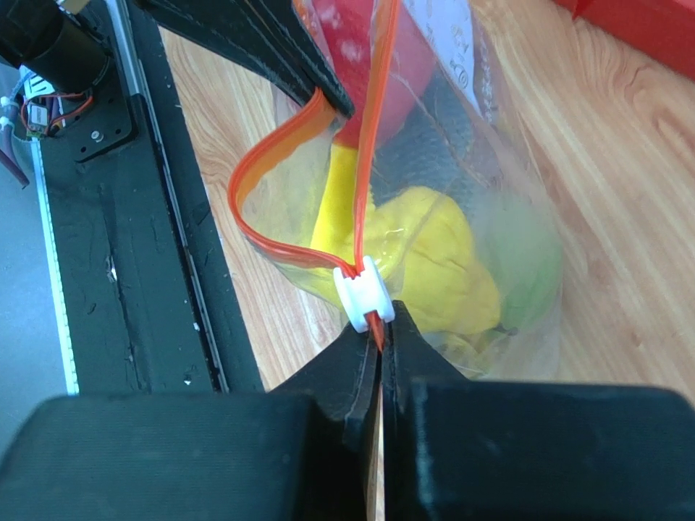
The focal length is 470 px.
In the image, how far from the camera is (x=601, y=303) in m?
0.311

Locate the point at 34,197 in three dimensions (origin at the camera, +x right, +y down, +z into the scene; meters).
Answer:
(-0.312, -0.063, 0.485)

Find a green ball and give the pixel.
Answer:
(521,260)

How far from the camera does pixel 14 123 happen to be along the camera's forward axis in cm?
51.9

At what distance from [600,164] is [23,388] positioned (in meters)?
0.516

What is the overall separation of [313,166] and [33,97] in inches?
19.80

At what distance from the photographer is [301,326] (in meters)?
0.371

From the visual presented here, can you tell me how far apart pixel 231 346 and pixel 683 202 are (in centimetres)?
35.9

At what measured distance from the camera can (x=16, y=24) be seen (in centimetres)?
39.7

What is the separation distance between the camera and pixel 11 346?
44.3 centimetres

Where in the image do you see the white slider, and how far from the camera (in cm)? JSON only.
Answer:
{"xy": [363, 295], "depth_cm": 12.3}

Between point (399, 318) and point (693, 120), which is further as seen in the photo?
point (693, 120)

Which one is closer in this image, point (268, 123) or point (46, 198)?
point (268, 123)

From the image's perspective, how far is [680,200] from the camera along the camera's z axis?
0.313 metres

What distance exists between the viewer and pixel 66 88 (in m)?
0.483

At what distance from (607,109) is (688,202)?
92mm

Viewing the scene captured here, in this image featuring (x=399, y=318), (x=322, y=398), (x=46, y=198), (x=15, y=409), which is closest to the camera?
(x=322, y=398)

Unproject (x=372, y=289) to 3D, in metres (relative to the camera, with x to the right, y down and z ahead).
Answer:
(0.007, 0.008, 0.123)

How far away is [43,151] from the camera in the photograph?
0.499m
